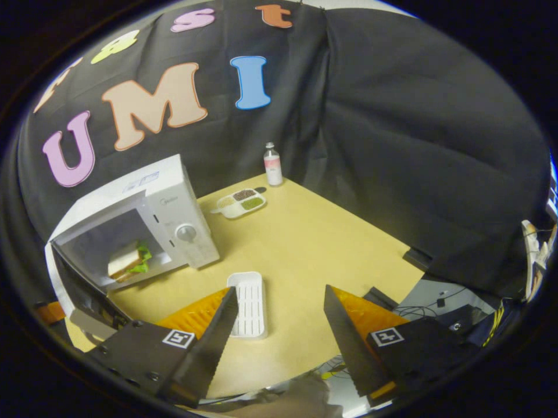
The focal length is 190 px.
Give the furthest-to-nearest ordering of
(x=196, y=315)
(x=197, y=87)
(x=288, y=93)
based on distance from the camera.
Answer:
1. (x=288, y=93)
2. (x=197, y=87)
3. (x=196, y=315)

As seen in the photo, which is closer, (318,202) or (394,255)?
(394,255)

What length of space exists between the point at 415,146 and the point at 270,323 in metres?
0.855

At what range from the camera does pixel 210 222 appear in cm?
57.6

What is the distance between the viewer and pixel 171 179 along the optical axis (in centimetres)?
31.0

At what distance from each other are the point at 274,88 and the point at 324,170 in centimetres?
54.8

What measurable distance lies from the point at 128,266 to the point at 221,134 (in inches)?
23.89

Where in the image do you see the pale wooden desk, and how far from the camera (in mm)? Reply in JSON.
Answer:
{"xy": [315, 244], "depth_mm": 449}

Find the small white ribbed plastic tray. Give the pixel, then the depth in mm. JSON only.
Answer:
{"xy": [248, 302], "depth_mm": 318}

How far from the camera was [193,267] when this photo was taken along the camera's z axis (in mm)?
395

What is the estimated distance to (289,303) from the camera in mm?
317

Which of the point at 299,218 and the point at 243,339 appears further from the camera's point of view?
the point at 299,218

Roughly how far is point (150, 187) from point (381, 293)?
487 millimetres

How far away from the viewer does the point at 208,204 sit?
2.208 ft

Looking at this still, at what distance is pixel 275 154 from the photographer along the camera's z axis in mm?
663

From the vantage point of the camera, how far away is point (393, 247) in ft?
1.292

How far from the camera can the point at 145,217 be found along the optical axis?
307 mm

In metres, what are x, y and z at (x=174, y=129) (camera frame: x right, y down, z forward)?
(-0.376, -0.331, 0.535)

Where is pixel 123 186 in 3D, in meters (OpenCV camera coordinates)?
(-0.388, -0.069, 0.337)
